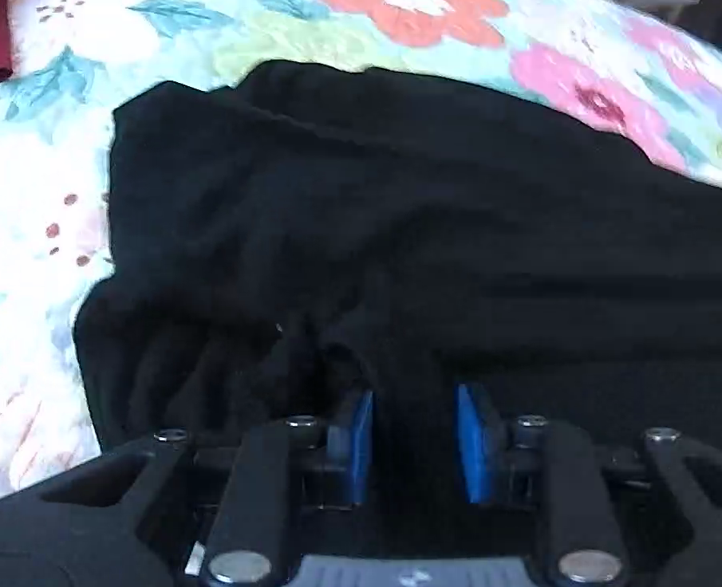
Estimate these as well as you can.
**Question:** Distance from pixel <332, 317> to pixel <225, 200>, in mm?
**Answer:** about 71 mm

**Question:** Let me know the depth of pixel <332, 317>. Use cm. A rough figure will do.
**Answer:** about 21 cm

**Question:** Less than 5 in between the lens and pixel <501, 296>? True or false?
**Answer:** false

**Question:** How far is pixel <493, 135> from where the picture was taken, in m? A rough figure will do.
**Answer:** about 0.32 m

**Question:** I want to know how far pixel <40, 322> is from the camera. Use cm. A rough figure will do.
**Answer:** about 19 cm

